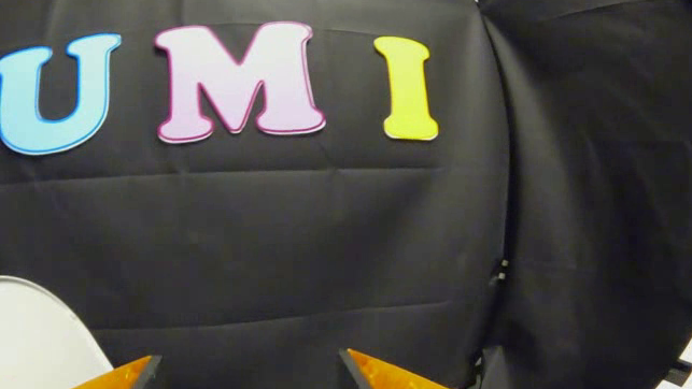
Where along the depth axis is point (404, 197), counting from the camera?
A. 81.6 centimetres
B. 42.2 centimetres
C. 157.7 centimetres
A.
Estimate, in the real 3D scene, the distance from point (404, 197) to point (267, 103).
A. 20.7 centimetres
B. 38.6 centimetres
B.
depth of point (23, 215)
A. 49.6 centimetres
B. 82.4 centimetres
A.
